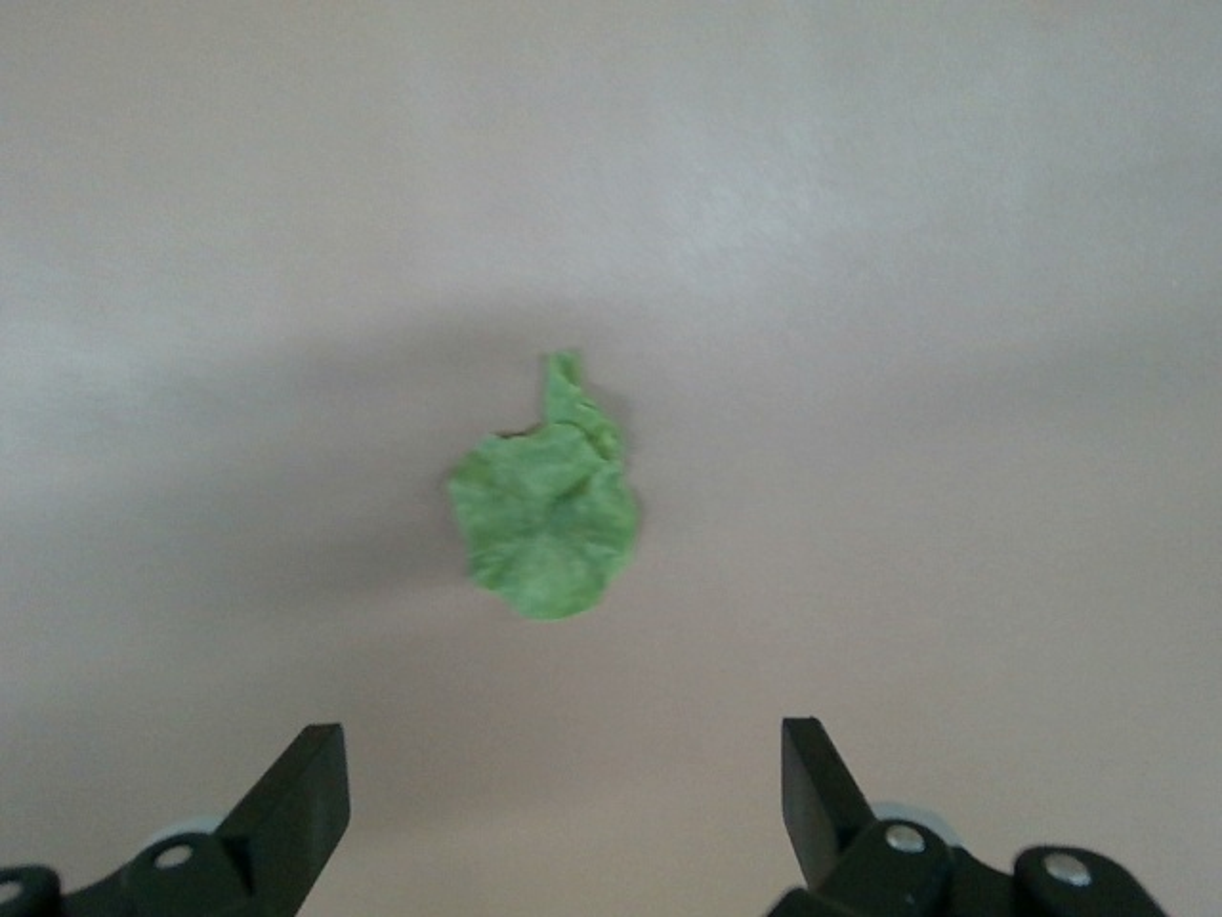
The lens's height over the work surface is 40 centimetres.
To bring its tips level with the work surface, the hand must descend 26 centimetres.
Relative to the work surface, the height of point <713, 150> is 0 centimetres.
